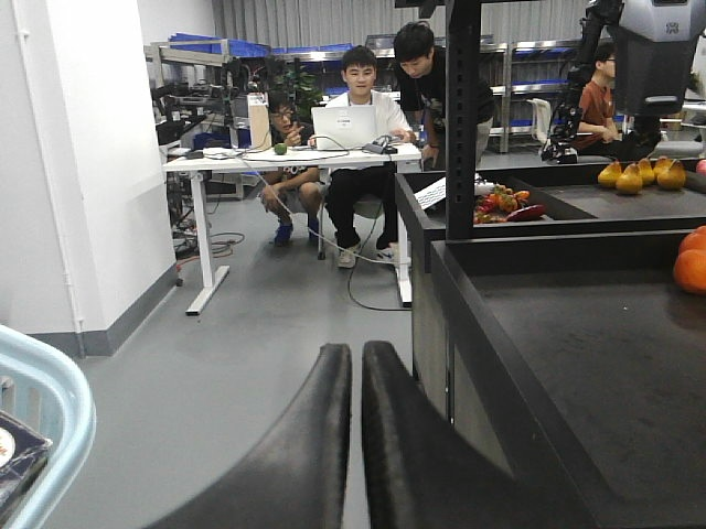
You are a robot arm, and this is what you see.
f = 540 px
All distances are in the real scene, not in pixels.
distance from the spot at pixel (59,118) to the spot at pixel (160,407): 3.7ft.
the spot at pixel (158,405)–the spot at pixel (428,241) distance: 4.1ft.
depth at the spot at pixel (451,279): 2.9ft.
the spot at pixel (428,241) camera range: 3.8ft.
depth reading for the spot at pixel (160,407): 6.3ft.
